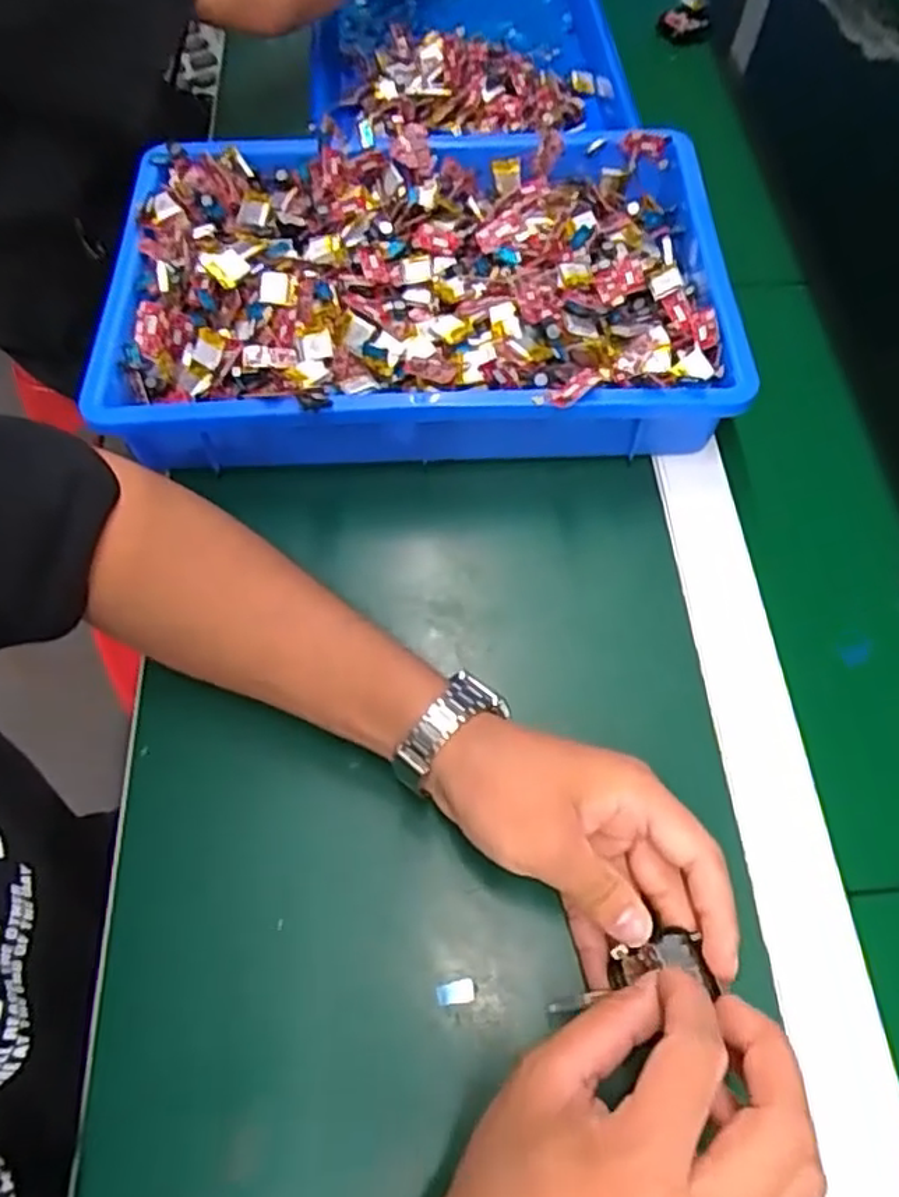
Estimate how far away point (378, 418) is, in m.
0.48
